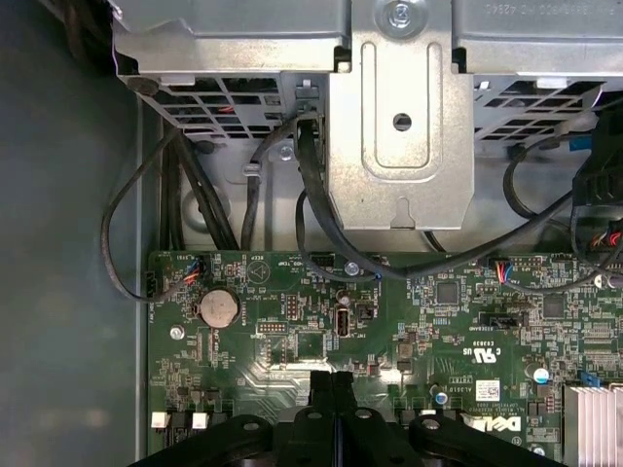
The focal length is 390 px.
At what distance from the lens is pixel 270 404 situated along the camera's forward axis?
20.7 cm

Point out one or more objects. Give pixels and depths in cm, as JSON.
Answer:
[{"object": "metal drive cage", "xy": [399, 117], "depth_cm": 12.8}]

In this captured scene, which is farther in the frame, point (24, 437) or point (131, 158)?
point (131, 158)

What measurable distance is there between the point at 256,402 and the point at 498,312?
0.458ft

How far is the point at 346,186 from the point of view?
12.7 centimetres

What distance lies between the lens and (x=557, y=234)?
0.717 feet

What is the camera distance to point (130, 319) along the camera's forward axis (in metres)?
0.19

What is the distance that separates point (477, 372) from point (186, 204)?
18.7 centimetres

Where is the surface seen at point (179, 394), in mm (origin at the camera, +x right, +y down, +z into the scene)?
(-70, 85, 207)

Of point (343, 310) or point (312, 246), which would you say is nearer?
point (343, 310)

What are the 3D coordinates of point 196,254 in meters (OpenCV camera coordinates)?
(-0.061, 0.009, 0.209)

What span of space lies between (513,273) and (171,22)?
0.651 feet

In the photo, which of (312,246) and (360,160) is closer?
(360,160)

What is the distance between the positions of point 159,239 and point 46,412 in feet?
0.35

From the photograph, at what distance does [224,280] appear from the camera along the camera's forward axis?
20.9 centimetres

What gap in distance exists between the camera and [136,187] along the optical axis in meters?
0.20

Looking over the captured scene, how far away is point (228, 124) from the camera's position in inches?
7.44

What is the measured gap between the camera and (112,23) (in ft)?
0.43
